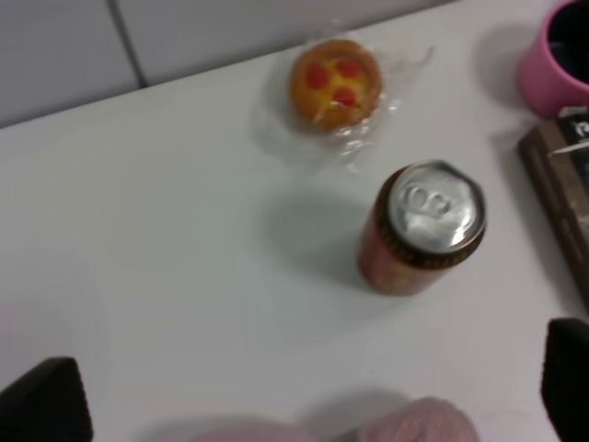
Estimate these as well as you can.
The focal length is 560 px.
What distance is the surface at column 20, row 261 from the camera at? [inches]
approx. 15.3 in
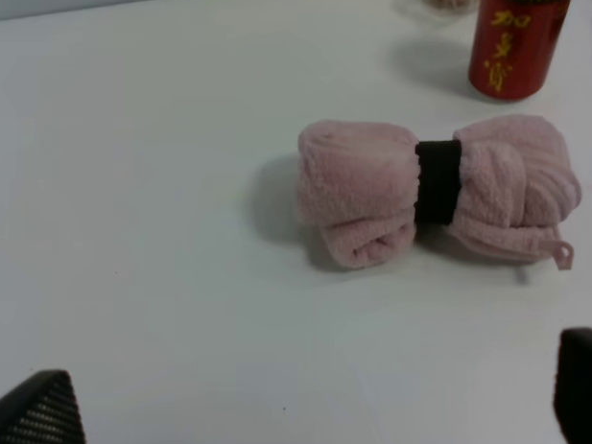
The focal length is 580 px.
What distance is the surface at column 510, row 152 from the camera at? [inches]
approx. 14.7 in
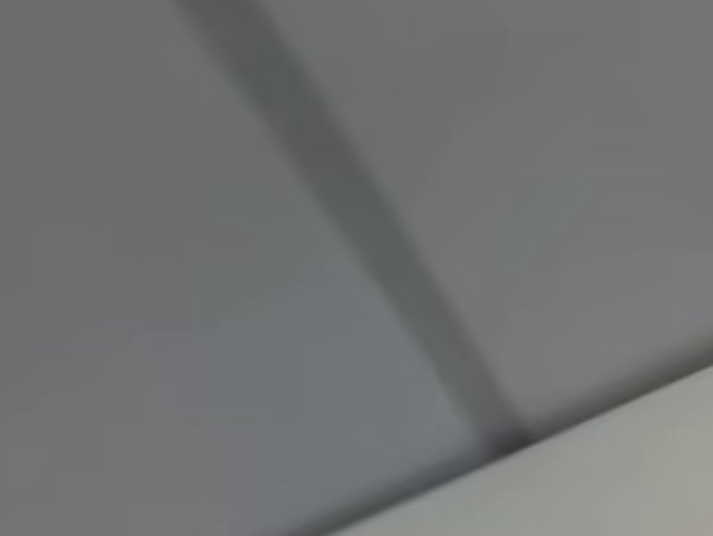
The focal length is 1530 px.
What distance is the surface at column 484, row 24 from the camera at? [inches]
approx. 12.8 in
